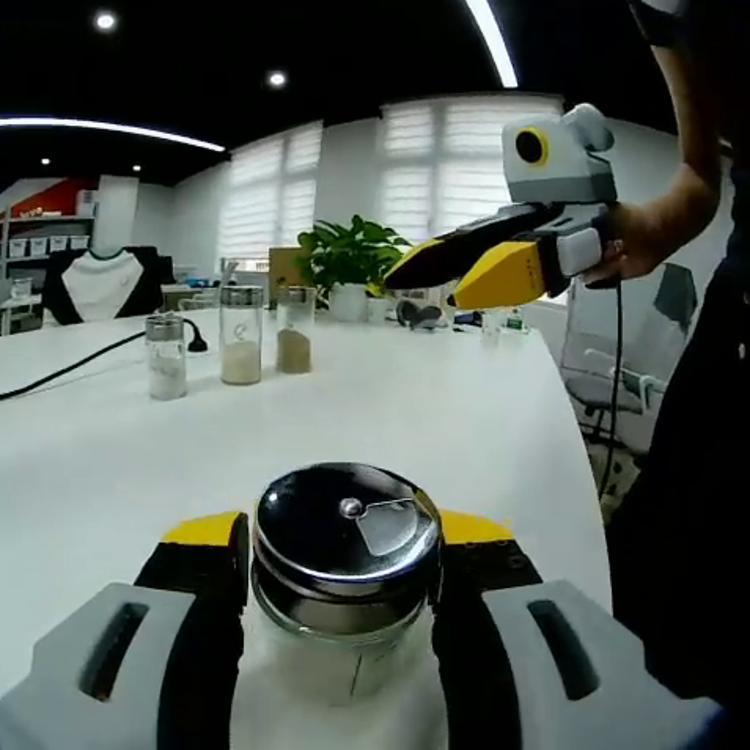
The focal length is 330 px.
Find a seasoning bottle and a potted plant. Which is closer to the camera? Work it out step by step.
Seasoning bottle: at (239, 301), depth ≈ 37.7 cm
Potted plant: at (345, 261), depth ≈ 102.1 cm
Comparison: 37.7 < 102.1
Closer: seasoning bottle
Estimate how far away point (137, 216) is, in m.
4.213
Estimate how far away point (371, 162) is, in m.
2.661
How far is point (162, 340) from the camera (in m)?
0.318
